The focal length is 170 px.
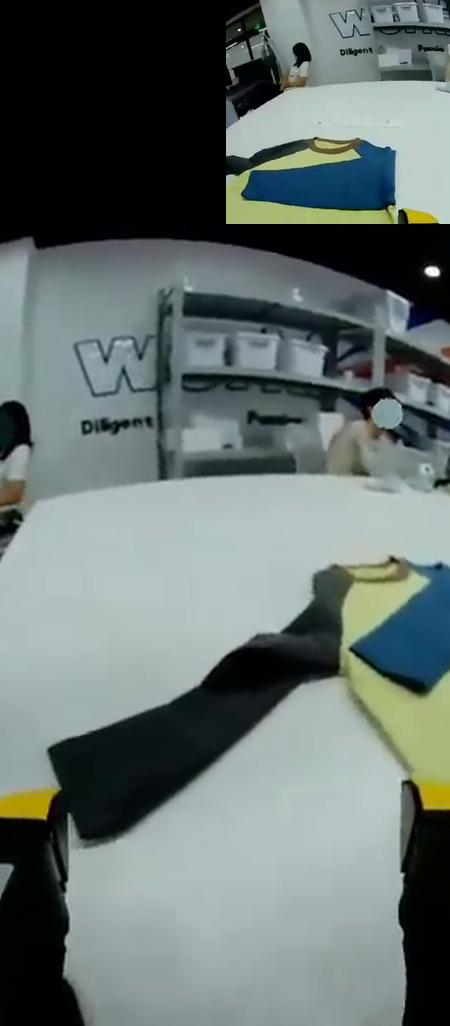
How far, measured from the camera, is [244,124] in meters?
0.666

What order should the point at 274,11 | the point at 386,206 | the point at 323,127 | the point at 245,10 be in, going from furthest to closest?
1. the point at 245,10
2. the point at 274,11
3. the point at 323,127
4. the point at 386,206

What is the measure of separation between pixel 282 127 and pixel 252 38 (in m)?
3.546

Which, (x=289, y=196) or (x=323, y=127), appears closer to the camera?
(x=289, y=196)

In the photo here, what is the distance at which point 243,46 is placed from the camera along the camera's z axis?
3.243m

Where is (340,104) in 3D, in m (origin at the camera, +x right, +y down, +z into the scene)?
(0.012, -0.032, 0.720)

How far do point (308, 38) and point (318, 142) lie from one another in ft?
7.570

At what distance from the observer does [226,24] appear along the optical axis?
2848 millimetres

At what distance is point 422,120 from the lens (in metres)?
0.492

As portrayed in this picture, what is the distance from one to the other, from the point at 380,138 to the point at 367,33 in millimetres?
2394

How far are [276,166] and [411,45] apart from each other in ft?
8.672

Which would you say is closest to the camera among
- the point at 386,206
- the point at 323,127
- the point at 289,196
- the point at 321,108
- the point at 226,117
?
the point at 386,206

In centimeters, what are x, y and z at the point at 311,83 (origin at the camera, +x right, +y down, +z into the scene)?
(-44.3, -50.2, 284.3)

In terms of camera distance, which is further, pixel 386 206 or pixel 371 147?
pixel 371 147

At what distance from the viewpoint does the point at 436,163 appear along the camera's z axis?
304 mm

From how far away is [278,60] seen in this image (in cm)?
251.1

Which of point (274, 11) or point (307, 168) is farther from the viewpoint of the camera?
point (274, 11)

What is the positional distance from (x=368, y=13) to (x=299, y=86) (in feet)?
4.205

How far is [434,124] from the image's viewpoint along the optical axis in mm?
455

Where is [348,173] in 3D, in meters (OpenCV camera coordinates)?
(0.024, 0.119, 0.311)

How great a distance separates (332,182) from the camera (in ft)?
0.963

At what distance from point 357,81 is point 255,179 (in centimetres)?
253.5

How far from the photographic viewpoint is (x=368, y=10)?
1739 mm
